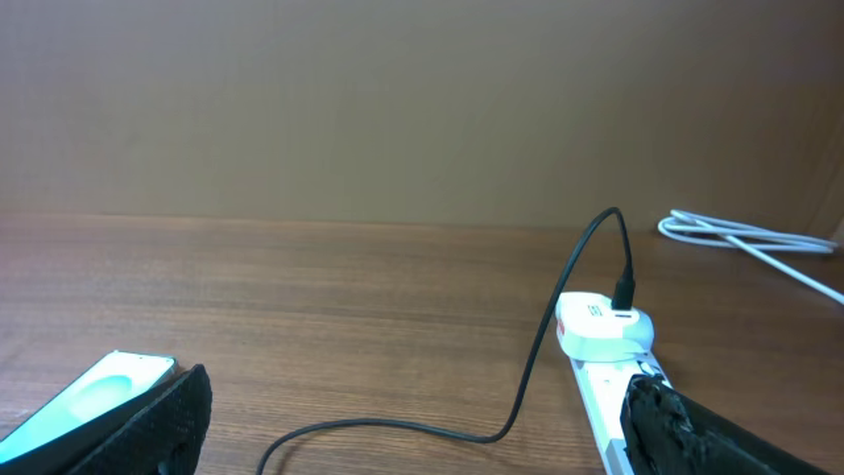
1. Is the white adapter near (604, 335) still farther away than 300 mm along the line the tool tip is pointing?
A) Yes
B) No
B) No
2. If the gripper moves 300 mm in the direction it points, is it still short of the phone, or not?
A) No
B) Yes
A) No
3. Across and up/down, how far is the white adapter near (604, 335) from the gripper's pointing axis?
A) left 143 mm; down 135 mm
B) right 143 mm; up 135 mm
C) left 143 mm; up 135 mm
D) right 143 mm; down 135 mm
D) right 143 mm; down 135 mm
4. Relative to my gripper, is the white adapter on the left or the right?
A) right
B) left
A) right
